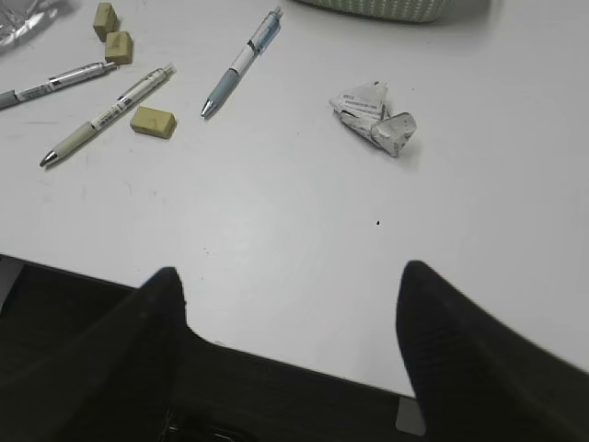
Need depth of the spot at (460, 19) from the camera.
That's 44.5 cm.
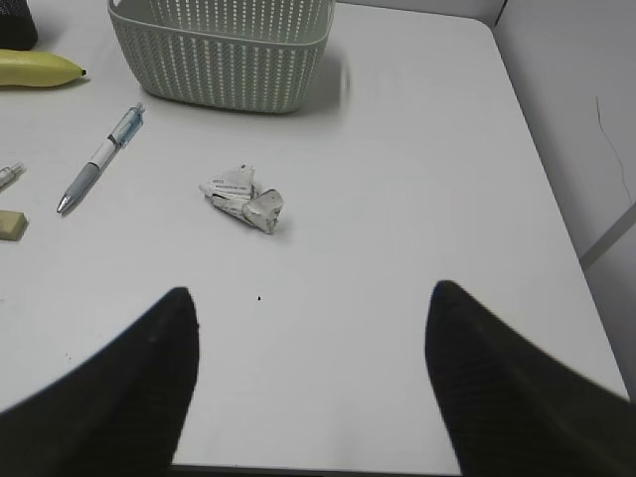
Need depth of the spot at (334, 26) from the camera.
That's 64.0 cm.
